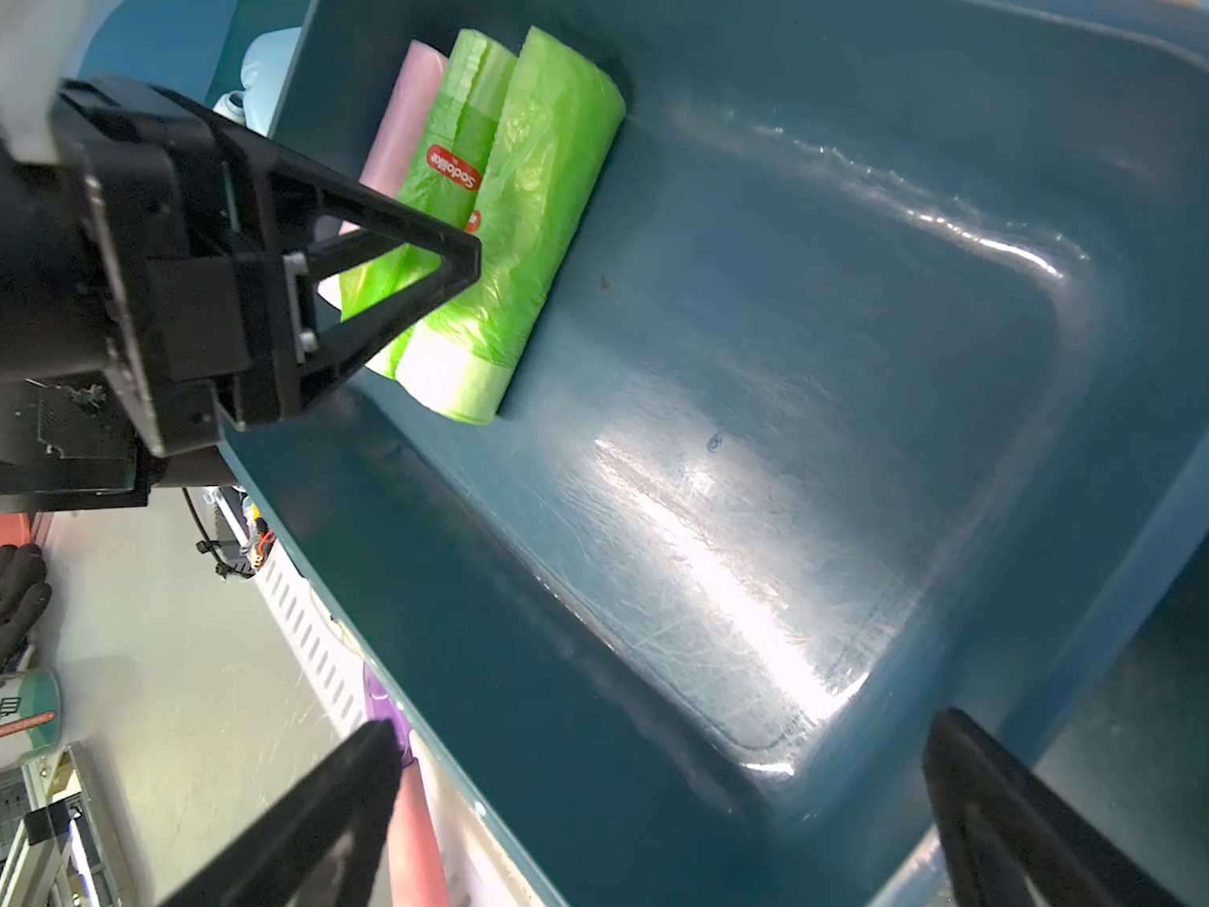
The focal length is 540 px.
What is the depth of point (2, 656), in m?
0.546
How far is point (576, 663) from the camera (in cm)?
22.6
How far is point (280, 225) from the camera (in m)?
0.141
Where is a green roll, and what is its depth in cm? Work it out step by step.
Location: (562, 110)
Edge pixels: (476, 216), (565, 252)
Span in the image = √((565 - 476)² + (252 - 216)²) = 96 px
Actual span ≈ 3.9 cm
Depth = focal length × actual span / span in the image = 540 × 3.9 / 96 = 21.9 cm
